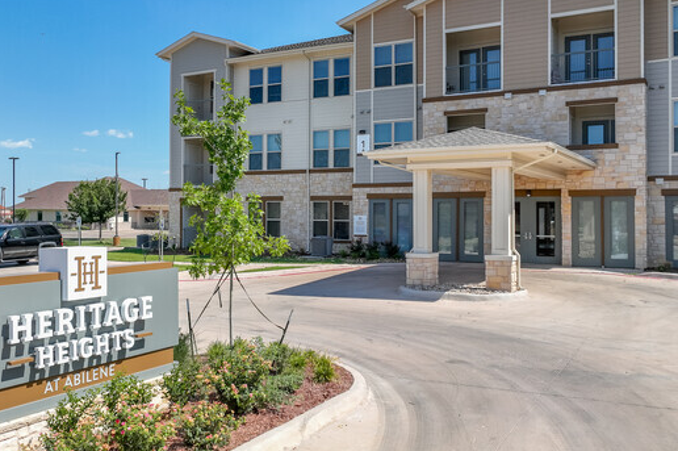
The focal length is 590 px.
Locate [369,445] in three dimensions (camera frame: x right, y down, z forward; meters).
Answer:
(0.31, 2.20, 6.07)

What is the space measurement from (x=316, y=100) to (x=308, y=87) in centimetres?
82

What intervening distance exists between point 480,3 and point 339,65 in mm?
7853

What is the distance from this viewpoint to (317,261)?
25.8m

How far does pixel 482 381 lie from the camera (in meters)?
8.21

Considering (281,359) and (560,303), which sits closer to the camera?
(281,359)

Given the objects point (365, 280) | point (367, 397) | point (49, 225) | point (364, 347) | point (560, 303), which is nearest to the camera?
point (367, 397)

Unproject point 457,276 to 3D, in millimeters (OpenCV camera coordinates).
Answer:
(3705, 1589, 18673)

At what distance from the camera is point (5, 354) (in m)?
5.16

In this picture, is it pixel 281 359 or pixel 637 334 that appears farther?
pixel 637 334

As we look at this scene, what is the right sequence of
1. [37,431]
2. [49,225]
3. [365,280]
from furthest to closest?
[49,225]
[365,280]
[37,431]

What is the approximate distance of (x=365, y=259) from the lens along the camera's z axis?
25.1m

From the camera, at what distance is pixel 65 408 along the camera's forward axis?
5.17 m

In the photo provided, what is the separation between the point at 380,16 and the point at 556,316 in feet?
57.7

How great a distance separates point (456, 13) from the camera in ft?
76.6

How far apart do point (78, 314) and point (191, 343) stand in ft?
7.51

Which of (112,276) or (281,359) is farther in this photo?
(281,359)

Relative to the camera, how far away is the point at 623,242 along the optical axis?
21168mm

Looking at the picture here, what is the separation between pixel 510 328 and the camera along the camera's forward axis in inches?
468

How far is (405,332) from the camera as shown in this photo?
11.5 meters

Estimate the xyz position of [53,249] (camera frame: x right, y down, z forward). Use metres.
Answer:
(-2.86, 0.24, 5.91)

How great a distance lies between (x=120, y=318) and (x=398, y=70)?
21.9 metres

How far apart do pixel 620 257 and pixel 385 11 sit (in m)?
14.1
